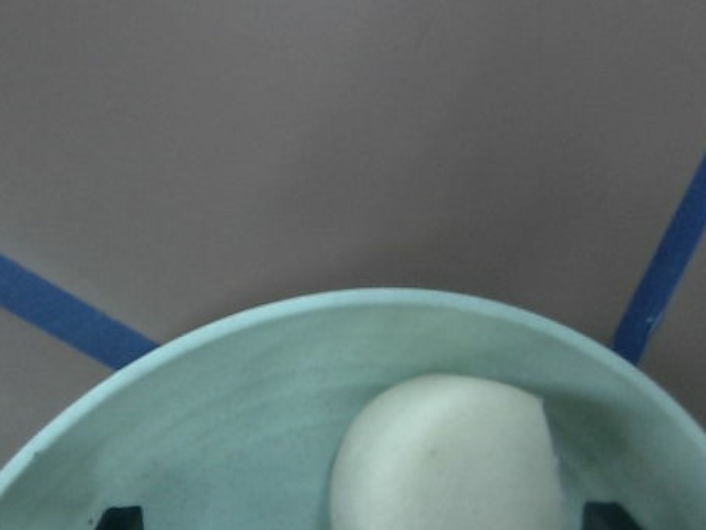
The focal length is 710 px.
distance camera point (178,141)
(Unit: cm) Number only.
16.5
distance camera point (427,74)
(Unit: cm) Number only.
18.1
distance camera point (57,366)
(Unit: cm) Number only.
15.6
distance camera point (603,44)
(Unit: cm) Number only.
19.4
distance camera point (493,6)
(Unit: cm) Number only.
18.7
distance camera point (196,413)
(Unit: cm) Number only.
15.1
